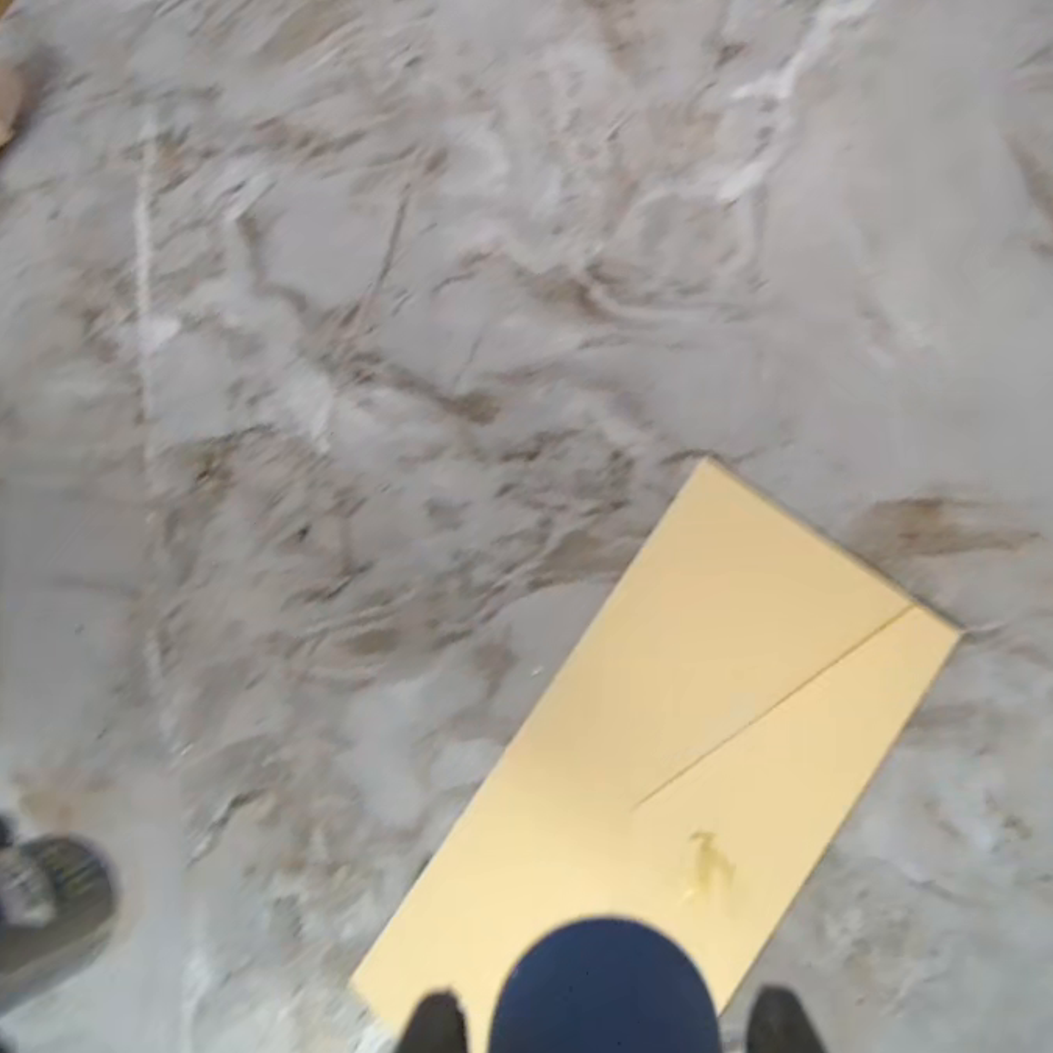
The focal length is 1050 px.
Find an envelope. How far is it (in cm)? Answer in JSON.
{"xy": [666, 796], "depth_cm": 36.1}
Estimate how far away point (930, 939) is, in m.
0.326
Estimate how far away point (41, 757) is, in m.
0.452
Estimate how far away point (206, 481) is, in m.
0.471
